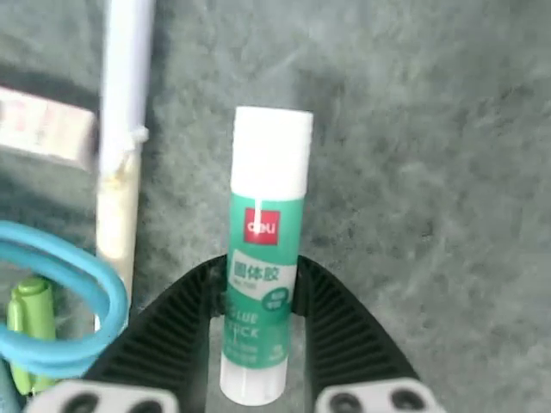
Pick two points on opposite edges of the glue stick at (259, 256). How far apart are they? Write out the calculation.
Real size ≈ 2.2 cm
Opposite edges: (227, 254), (297, 260)
Size in pixels = √((297 - 227)² + (260 - 254)²) = 70 px
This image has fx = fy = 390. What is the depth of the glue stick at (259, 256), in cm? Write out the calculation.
Distance = focal length · real size / size in pixels = 390 · 2.2 / 70 = 12.3 cm
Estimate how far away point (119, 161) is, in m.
0.13
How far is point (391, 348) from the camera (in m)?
0.09
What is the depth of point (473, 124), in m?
0.14
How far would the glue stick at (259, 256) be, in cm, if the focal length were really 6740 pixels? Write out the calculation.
Distance = focal length · real size / size in pixels = 6740 · 2.2 / 70 = 211.8 cm
